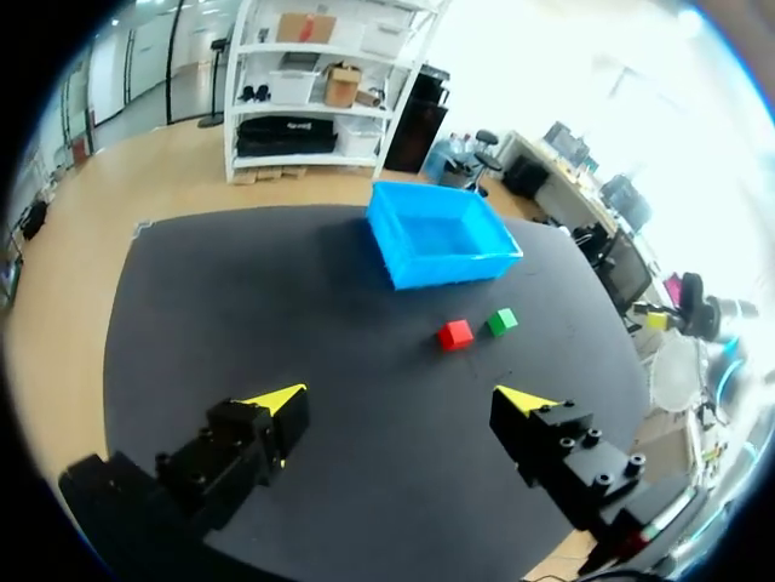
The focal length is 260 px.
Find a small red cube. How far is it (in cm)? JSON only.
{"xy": [455, 336], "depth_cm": 31.2}
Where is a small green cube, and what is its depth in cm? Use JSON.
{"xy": [501, 321], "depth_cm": 35.4}
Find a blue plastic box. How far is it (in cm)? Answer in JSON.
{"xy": [440, 235], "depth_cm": 45.1}
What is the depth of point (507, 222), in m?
0.601
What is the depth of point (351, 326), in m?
0.302
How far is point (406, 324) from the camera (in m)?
0.328
